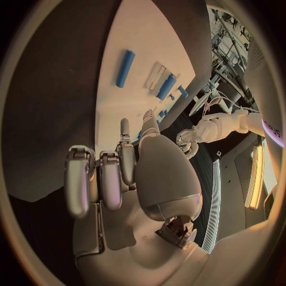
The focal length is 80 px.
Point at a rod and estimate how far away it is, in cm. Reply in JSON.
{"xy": [125, 68], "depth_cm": 9.9}
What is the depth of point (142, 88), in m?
0.174
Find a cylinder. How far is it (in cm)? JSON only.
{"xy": [166, 86], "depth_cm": 17.5}
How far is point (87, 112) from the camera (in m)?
0.131
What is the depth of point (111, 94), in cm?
13.9
